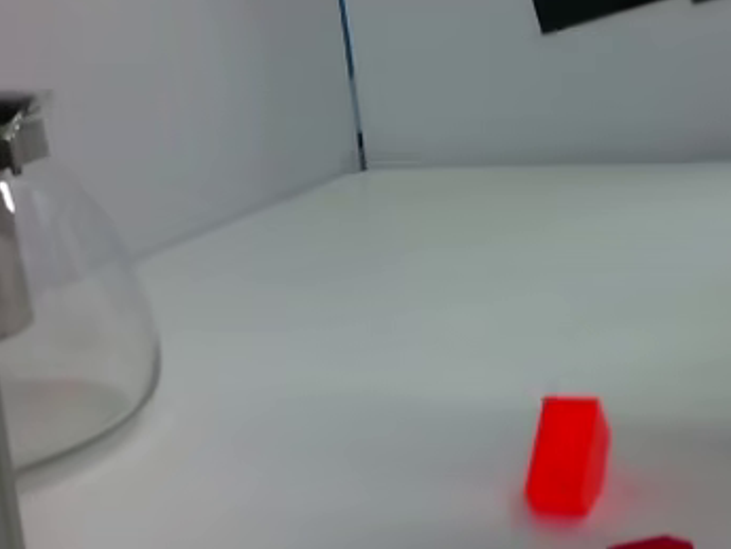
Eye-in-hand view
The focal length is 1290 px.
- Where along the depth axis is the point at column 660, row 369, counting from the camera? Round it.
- Around 17 inches.
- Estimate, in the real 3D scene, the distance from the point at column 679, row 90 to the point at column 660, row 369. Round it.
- Around 15 inches.
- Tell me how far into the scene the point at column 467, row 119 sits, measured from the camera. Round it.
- Around 33 inches.
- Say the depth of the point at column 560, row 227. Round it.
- Around 26 inches.
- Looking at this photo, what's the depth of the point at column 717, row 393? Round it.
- Around 16 inches.
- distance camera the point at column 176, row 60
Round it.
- Around 29 inches.
